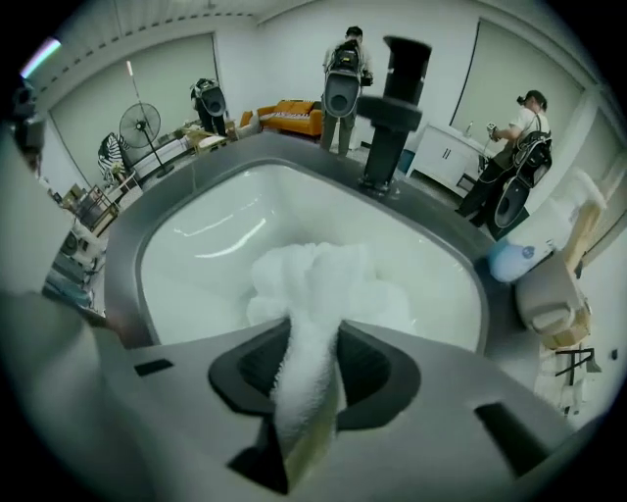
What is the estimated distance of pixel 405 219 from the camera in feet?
0.636

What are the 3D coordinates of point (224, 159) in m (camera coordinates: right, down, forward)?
(-0.218, -0.209, 0.293)

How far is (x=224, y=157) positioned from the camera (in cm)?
30.0

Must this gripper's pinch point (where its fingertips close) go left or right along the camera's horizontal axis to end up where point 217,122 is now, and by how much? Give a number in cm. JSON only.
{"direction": "left", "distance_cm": 180.1}

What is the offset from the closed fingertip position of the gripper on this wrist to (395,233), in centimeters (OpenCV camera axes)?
(12.1, -7.1, 9.0)

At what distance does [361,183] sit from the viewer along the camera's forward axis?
0.747ft

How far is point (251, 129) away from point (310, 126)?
1.396 m

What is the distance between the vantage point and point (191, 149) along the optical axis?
233.1 centimetres

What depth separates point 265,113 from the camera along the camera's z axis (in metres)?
2.538

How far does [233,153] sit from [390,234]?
0.397 m

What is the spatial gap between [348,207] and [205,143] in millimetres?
2058

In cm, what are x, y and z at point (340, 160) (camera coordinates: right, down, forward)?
(5.1, -17.7, 27.8)

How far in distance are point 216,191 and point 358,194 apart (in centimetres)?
25.3

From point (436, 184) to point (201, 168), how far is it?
2.608 metres

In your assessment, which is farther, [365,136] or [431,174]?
[365,136]

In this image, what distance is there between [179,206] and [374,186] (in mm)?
344

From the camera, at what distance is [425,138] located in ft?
4.254

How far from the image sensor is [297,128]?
7.540 ft

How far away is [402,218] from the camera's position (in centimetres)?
19.5

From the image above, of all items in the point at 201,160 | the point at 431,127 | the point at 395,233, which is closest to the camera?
the point at 395,233

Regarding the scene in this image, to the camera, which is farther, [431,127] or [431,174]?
[431,174]

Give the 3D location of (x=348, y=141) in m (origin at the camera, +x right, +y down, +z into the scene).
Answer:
(0.405, -1.297, 1.592)

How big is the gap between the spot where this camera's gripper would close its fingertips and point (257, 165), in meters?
0.304

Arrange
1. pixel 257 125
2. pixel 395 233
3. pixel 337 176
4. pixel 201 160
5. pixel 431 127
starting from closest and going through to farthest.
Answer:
1. pixel 395 233
2. pixel 337 176
3. pixel 201 160
4. pixel 431 127
5. pixel 257 125

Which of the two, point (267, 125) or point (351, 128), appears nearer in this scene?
point (351, 128)

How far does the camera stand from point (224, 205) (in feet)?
0.804
